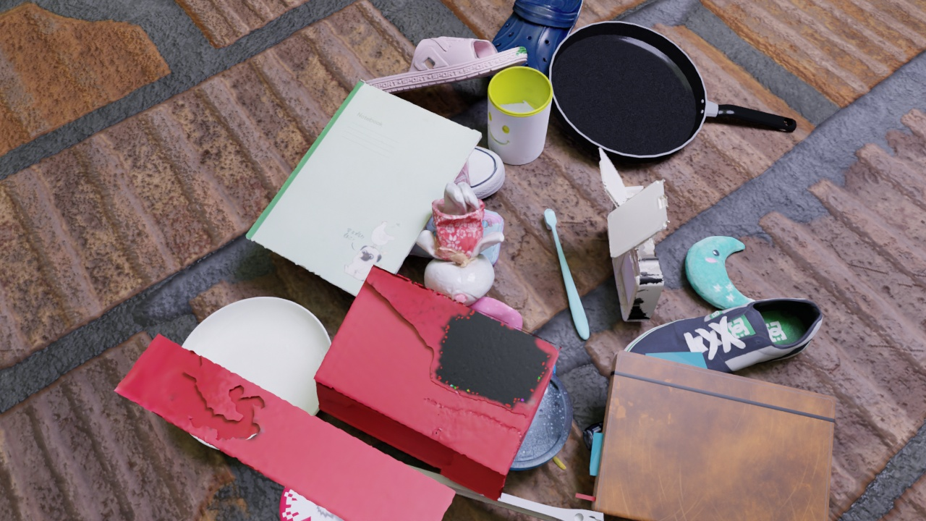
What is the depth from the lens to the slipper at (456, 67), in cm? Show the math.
Edge pixels: (365, 82), (527, 52)
Physical span across the view ≈ 22.4 cm
Span in pixels = √((527 − 365)² + (82 − 52)²) = 165 px
Focal length ≈ 660 px
Depth = focal length × physical span ÷ span in pixels = 660 × 22.4 ÷ 165 = 89.6 cm
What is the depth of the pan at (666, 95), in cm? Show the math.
Edge pixels: (551, 61), (795, 128)
Physical span across the view ≈ 35.4 cm
Span in pixels = √((795 − 551)² + (128 − 61)²) = 253 px
Depth = focal length × physical span ÷ span in pixels = 660 × 35.4 ÷ 253 = 92.3 cm
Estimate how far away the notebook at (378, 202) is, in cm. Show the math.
Edge pixels: (417, 105), (313, 273)
Physical span across the view ≈ 23.7 cm
Span in pixels = √((417 − 313)² + (273 − 105)²) = 198 px
Depth = focal length × physical span ÷ span in pixels = 660 × 23.7 ÷ 198 = 79.0 cm
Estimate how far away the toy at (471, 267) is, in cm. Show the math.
Edge pixels: (450, 182), (521, 329)
Physical span across the view ≈ 18.5 cm
Span in pixels = √((521 − 450)² + (329 − 182)²) = 163 px
Depth = focal length × physical span ÷ span in pixels = 660 × 18.5 ÷ 163 = 74.9 cm
